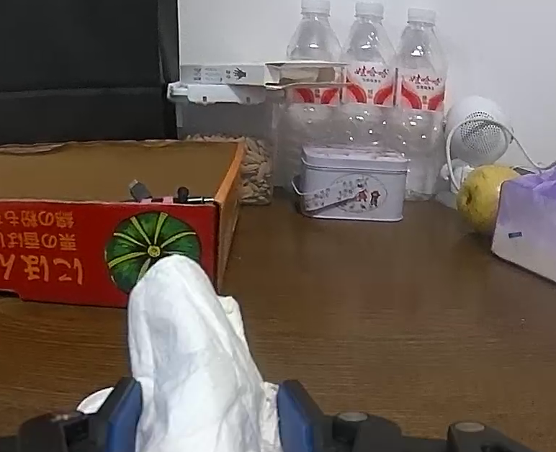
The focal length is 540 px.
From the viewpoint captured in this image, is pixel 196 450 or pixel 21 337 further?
pixel 21 337

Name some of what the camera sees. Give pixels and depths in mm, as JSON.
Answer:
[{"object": "pear", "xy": [483, 196], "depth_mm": 483}, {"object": "tin", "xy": [353, 182], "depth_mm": 523}, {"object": "crumpled white bag", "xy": [187, 322], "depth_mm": 141}]

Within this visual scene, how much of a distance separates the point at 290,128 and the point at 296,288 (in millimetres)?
249

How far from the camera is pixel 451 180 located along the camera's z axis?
0.629 metres

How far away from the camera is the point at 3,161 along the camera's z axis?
0.522 m

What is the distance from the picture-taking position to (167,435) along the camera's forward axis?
0.371ft

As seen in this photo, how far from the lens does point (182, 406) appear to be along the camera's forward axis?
0.393ft

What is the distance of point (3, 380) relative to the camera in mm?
241

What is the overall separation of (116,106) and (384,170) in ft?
0.911

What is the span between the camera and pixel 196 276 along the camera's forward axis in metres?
0.158

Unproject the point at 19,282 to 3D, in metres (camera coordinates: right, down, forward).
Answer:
(-0.169, 0.036, 0.321)

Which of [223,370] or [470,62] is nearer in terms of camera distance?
[223,370]

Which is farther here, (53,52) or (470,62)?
(470,62)

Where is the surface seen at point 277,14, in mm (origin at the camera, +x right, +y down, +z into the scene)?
(5, -253, 606)

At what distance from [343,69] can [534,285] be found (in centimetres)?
29.3

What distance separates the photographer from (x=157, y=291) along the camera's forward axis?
15.3 cm

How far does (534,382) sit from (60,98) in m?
0.500

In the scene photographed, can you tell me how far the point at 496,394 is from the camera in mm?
259
